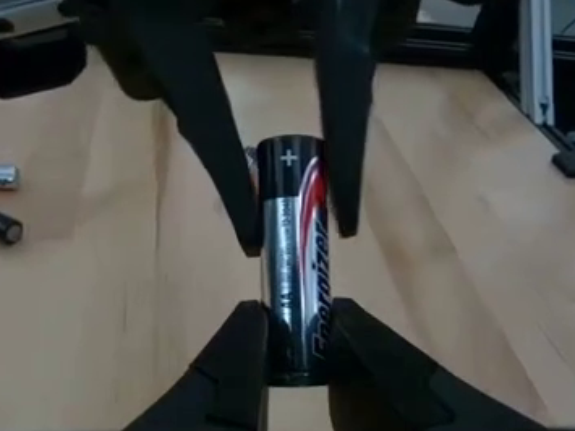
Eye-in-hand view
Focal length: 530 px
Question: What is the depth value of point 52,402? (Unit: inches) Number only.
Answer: 8.4

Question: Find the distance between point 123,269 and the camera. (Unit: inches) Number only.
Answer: 10.9

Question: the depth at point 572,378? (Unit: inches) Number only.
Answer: 10.7

